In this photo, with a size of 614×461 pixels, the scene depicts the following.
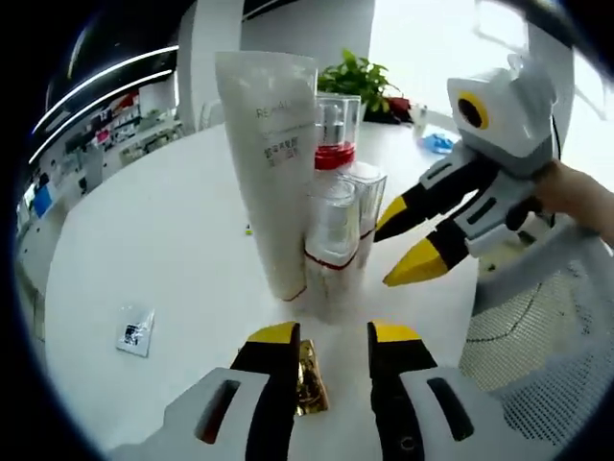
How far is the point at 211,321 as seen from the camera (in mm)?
157

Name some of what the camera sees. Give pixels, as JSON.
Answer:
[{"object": "round white table", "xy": [145, 250]}]

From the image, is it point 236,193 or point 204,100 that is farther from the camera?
point 204,100

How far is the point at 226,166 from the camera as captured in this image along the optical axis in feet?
1.343

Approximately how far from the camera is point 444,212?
158 mm

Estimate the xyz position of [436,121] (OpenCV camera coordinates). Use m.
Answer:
(1.088, -1.152, 1.586)

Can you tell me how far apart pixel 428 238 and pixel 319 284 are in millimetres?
81

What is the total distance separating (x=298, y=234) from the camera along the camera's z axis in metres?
0.118

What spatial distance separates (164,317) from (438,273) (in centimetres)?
25.4

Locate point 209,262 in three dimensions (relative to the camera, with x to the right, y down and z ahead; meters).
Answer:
(-0.137, 0.030, 0.208)

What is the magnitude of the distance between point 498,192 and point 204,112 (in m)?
1.187

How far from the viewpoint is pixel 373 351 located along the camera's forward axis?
0.078m

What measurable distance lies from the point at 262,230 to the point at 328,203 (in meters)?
0.038

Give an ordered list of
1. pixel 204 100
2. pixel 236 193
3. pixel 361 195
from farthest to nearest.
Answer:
pixel 204 100, pixel 236 193, pixel 361 195

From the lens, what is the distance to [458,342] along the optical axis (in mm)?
149

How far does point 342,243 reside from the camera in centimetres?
10.7

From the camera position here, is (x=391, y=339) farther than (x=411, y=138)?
No

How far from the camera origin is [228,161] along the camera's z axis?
433mm
